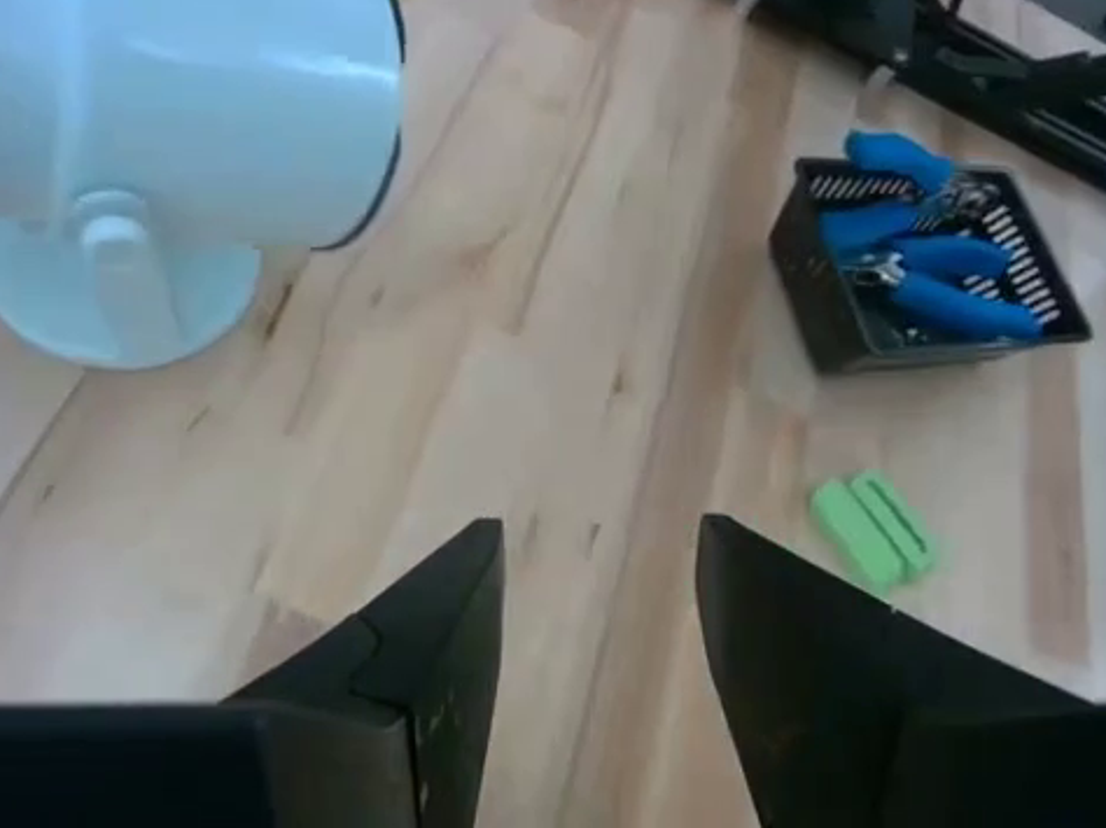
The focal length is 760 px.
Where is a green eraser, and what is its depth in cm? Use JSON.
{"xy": [843, 516], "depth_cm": 36.1}
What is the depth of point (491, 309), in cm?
35.8
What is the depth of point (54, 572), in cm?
26.3
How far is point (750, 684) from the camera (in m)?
0.087
